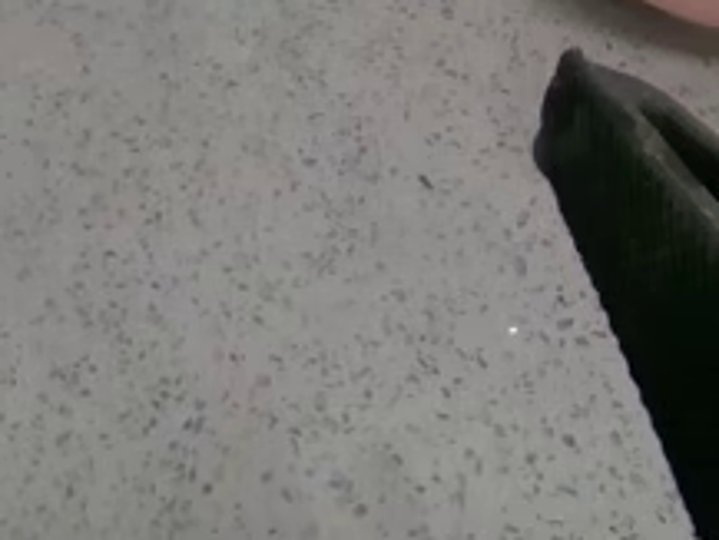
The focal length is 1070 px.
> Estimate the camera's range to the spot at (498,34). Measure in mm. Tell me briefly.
422 mm.
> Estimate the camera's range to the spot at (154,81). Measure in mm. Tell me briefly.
391 mm.
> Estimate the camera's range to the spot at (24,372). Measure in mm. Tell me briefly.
307 mm.
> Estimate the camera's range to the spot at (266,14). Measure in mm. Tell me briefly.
420 mm.
